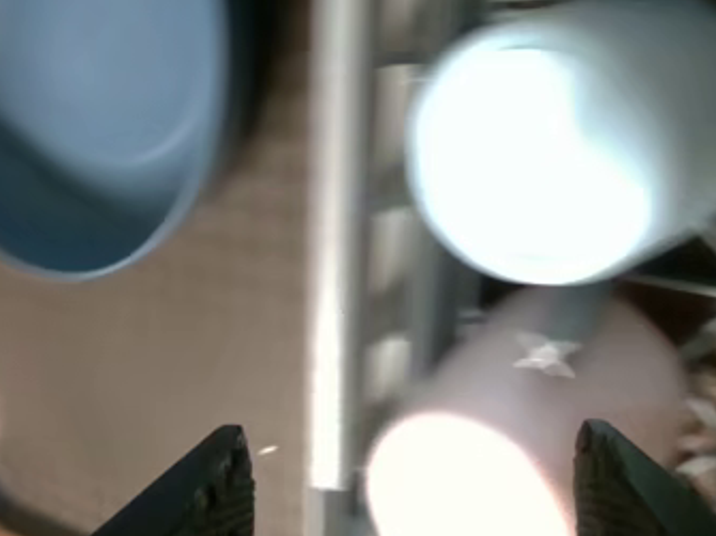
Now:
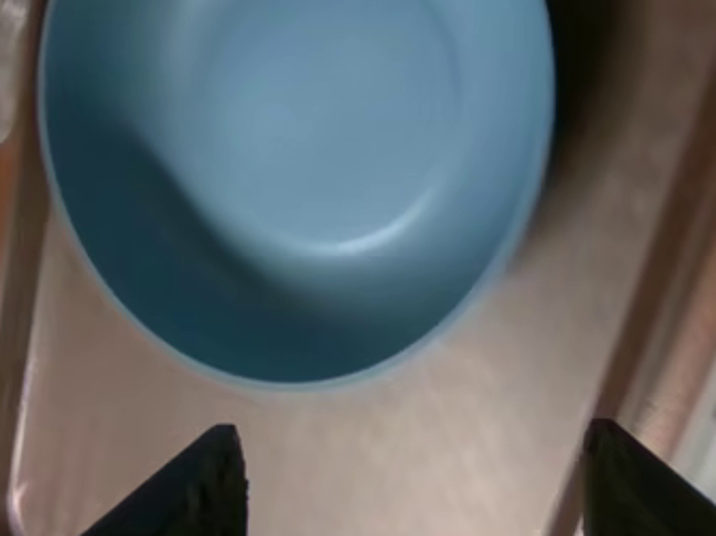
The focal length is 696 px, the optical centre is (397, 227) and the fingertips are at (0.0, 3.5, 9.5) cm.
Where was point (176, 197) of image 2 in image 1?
[22, 148]
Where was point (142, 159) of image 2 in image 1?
out of view
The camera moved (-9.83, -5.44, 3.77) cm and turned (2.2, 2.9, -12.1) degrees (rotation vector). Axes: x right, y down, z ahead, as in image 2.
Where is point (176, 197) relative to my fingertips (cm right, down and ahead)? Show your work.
Same point in image 1: (22, 148)
Lens distortion: small
With the camera's turn undone = (22, 148) rotated by (-2.2, -2.9, 12.1) degrees = (1, 91)
Shift in x = 1 - 176 = -175 px
Pixels from centre = 1 - 397 = -396 px
Depth = (focal length × move right - pixels from centre × move ahead) / shift = (696 × (-9.83) - (-396) × 3.77) / (-175) = (-6841.68 - (-1492.92)) / (-175) = -5348.76 / (-175) = 30.6 cm
Right of the camera = (x - centre x) × depth / focal length = (176 - 397) × 30.6 / 696 = -9.7 cm
Down from the camera = (y - centre y) × depth / focal length = (197 - 227) × 30.6 / 696 = -1.3 cm
Offset = (right, down, depth) - fingertips = (-9.7, -1.3, 30.6) - (0.0, 3.5, 9.5) = (-9.7, -4.8, 21.1) cm
Is that point where the fingertips would close? no
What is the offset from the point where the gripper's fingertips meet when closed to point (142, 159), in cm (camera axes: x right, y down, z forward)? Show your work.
Same point in image 1: out of view, so can't triangulate
Depth ≈ 29.9 cm
Right of the camera = (x - centre x) × depth / focal length = (142 - 397) × 29.9 / 696 = -11.0 cm
Down from the camera = (y - centre y) × depth / focal length = (159 - 227) × 29.9 / 696 = -2.9 cm
Offset = (right, down, depth) - fingertips = (-11.0, -2.9, 29.9) - (0.0, 3.5, 9.5) = (-11.0, -6.4, 20.4) cm
Is that point where the fingertips would close? no
